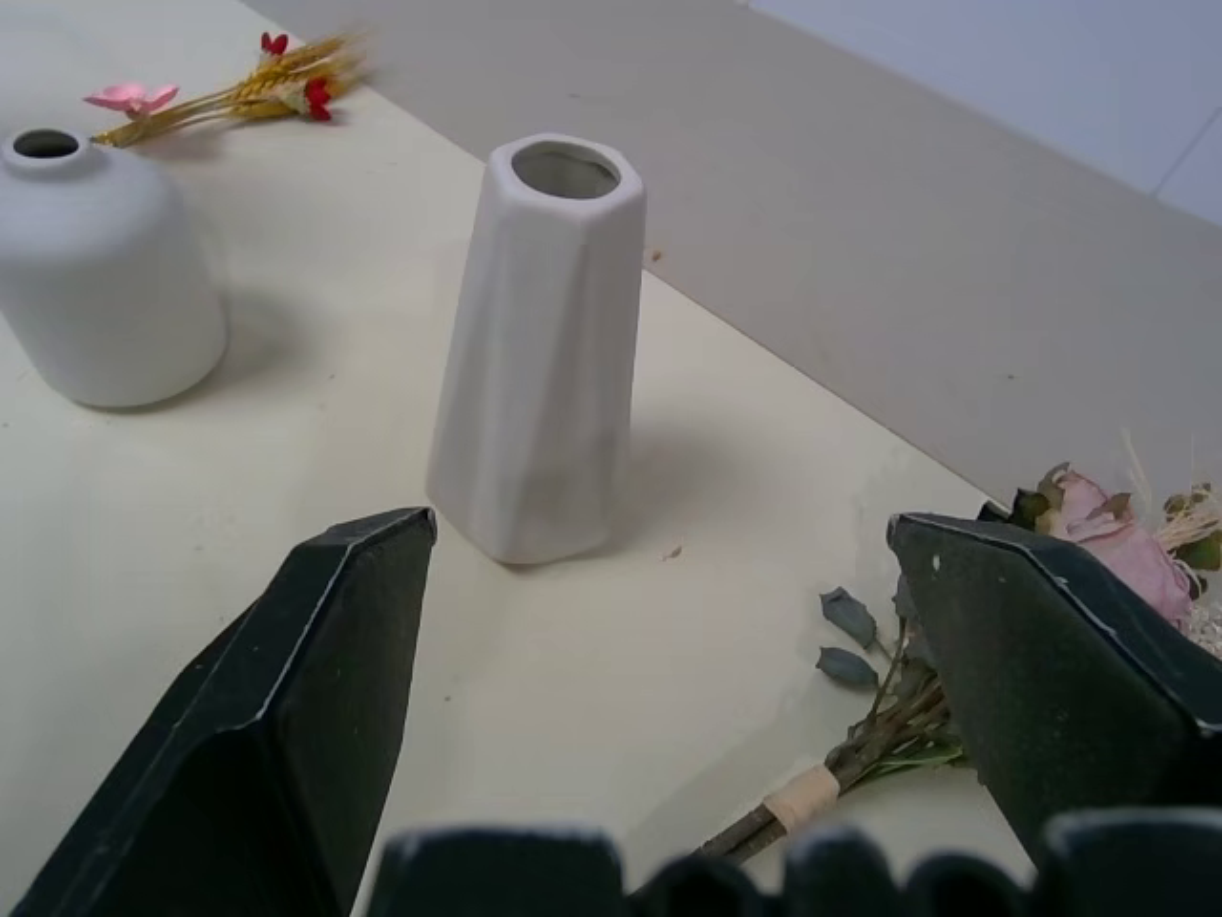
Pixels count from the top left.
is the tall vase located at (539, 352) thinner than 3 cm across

No.

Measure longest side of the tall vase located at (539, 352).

14.3 cm.

